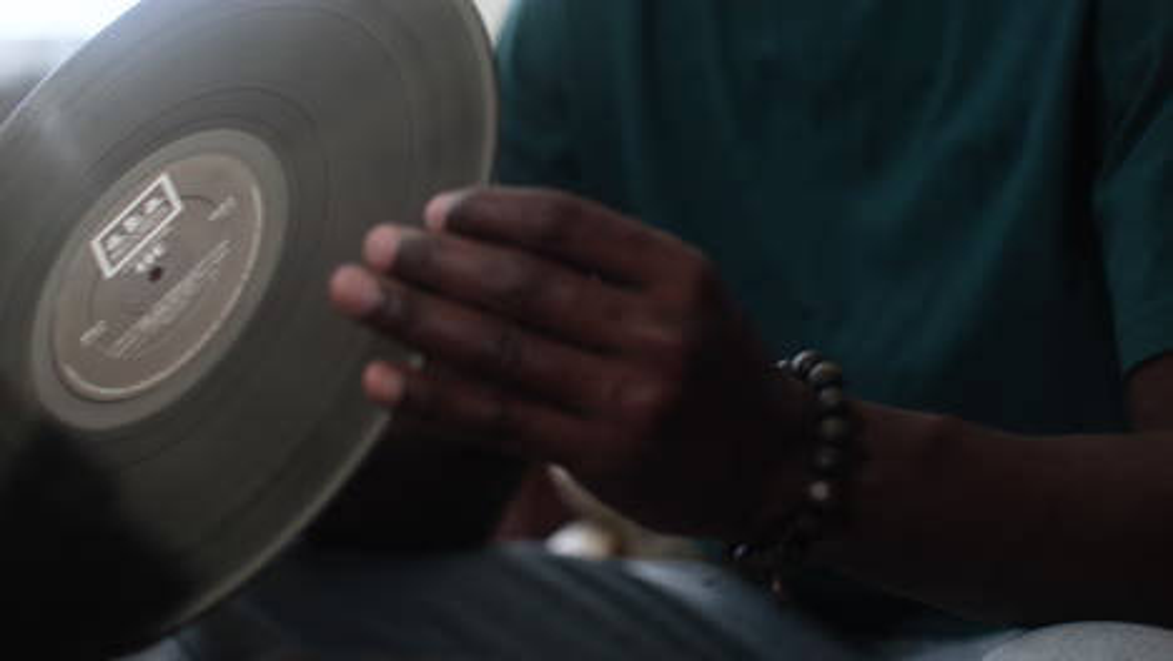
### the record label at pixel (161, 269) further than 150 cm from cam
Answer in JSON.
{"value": false}

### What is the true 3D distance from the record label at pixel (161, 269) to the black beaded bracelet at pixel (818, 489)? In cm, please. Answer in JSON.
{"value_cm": 22.1}

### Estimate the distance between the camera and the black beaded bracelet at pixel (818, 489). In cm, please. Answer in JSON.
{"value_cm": 55.3}

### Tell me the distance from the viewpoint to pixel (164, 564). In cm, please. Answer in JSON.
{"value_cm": 56.9}

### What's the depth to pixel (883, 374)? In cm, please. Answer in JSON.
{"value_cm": 75.5}

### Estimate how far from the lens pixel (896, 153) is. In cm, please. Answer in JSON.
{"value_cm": 78.5}

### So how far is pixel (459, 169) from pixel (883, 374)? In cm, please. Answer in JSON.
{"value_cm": 28.1}

